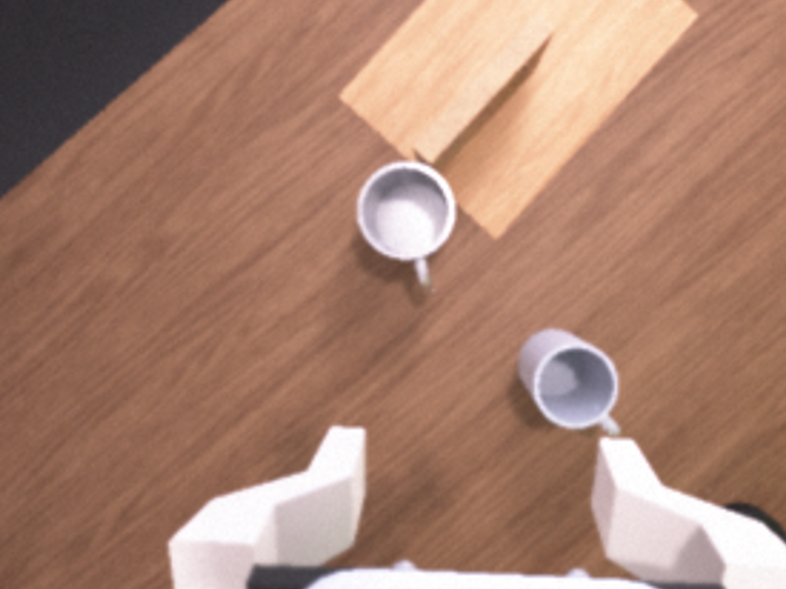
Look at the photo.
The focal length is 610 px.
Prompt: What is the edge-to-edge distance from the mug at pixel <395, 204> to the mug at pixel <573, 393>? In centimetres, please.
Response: 10.8 centimetres

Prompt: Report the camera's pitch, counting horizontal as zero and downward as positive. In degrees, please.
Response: 84 degrees

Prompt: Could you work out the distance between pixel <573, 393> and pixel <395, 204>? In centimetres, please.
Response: 26.2 centimetres

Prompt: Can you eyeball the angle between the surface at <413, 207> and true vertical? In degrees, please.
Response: 90 degrees

